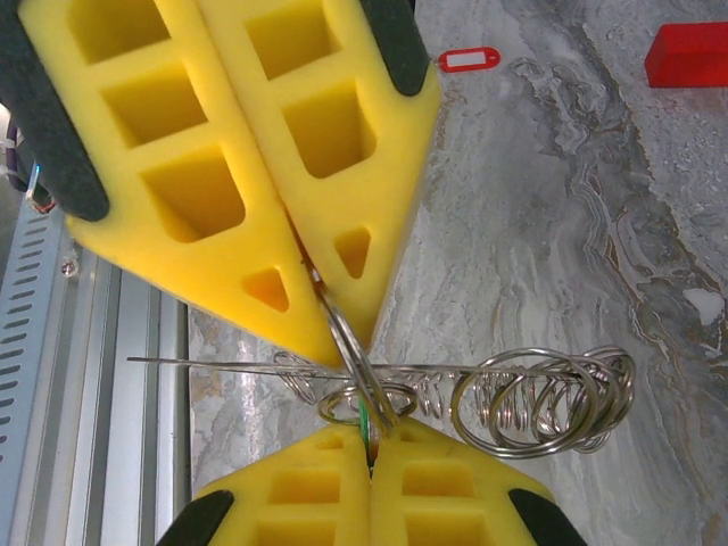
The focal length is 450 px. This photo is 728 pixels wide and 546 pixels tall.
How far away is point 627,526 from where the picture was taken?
19.8 centimetres

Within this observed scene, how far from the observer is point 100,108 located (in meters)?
0.055

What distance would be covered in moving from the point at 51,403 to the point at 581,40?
0.455 meters

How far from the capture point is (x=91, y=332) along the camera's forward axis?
28.4 cm

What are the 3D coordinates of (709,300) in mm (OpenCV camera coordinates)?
(188, 15, 240)

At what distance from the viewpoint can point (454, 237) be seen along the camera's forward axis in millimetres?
281

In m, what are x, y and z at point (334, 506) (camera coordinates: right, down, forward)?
(-0.004, 0.032, 0.060)

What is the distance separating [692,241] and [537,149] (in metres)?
0.110

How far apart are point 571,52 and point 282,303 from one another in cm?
37.8

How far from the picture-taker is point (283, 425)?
0.239 metres

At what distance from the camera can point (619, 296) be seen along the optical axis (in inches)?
9.77

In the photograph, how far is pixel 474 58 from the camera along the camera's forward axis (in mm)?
356

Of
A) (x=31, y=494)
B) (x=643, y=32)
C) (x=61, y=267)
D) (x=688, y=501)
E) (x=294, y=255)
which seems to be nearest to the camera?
(x=294, y=255)

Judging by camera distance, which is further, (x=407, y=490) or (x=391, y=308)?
(x=391, y=308)

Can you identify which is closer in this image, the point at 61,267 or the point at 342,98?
the point at 342,98

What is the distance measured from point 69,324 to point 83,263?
4.7 centimetres

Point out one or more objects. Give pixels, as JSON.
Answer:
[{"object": "keyring", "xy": [540, 393]}]

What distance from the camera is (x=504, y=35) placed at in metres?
0.365
